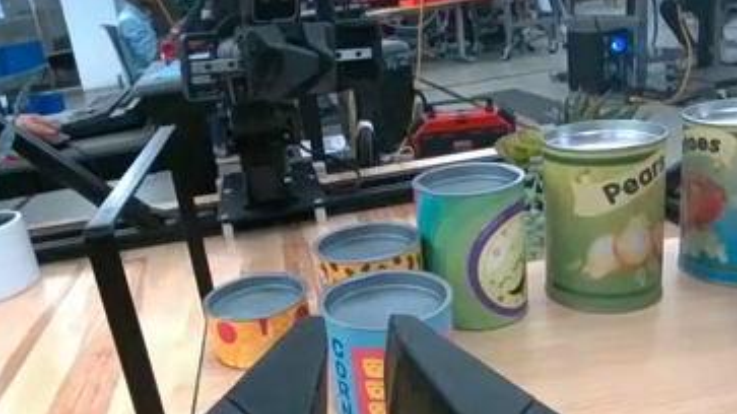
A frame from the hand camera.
Q: Robot, is the green-labelled can located at column 470, row 195 under 0.4m from your finger tips? Return JSON.
A: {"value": true}
